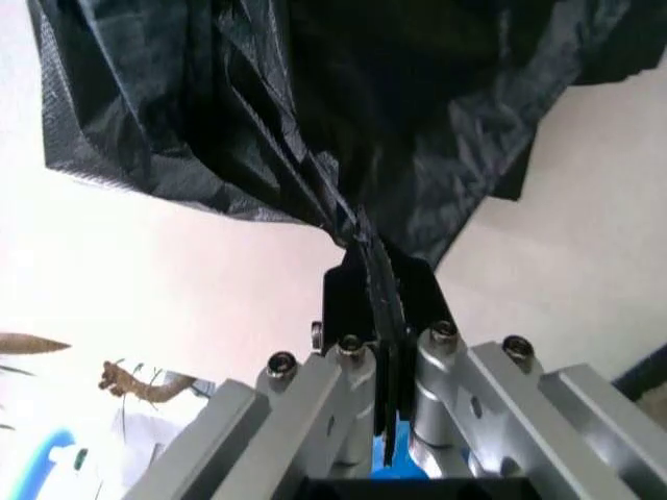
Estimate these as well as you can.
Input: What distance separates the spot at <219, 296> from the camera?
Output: 456 mm or so.
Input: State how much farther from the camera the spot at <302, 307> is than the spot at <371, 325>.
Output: I'd say 344 mm.
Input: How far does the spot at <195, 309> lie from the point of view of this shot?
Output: That's 471 mm.
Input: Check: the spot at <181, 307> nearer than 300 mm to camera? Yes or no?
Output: no
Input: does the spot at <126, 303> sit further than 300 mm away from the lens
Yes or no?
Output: yes
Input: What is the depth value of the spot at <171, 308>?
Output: Roughly 474 mm.
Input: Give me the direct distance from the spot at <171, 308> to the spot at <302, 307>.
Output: Around 186 mm.
